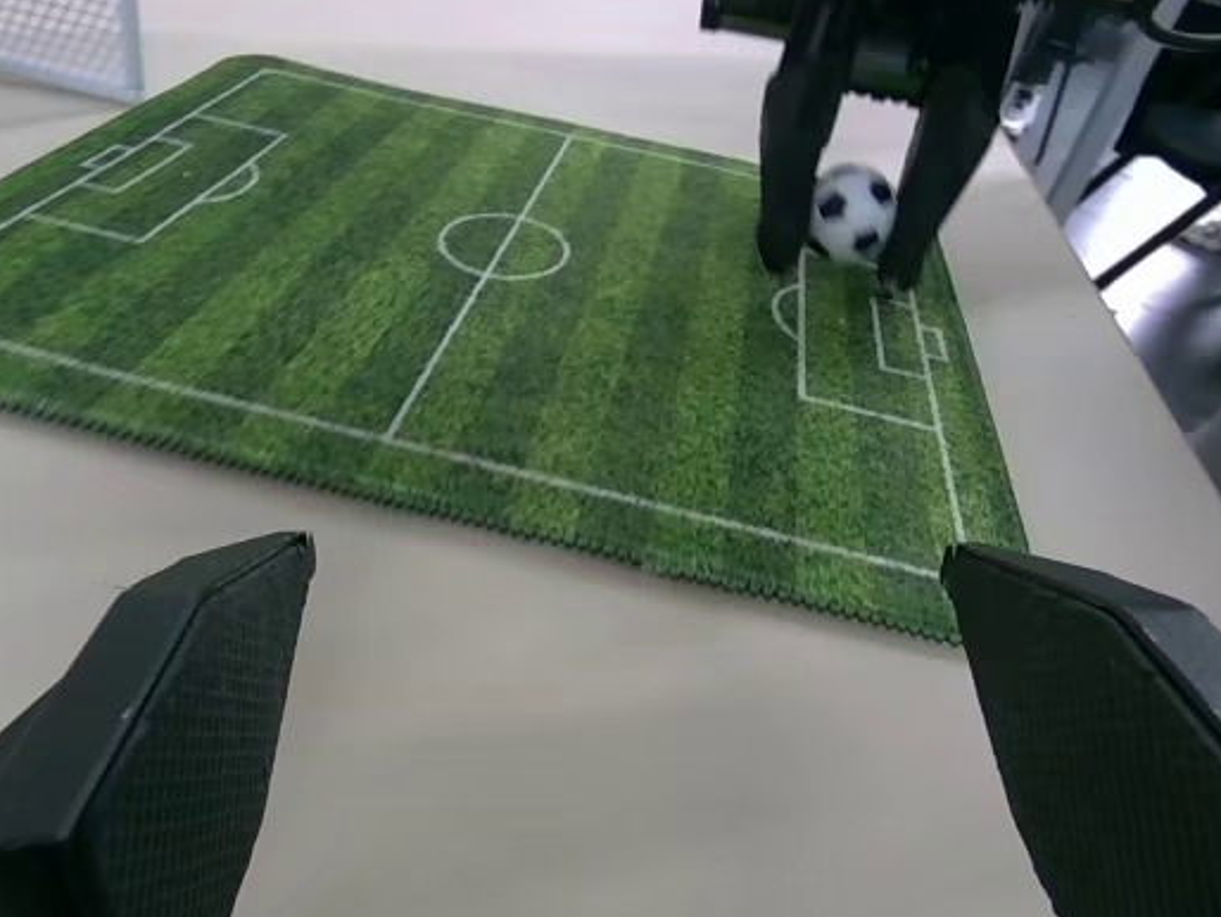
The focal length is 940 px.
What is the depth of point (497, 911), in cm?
11.5
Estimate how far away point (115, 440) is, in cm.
17.0
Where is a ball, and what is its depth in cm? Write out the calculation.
Location: (846, 214)
Opposite edges: (844, 261), (860, 165)
Size in pixels = √((860 - 844)² + (261 - 165)²) = 97 px
Real size ≈ 2.3 cm
Depth = focal length × real size / size in pixels = 940 × 2.3 / 97 = 22.3 cm
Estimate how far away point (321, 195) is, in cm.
25.1
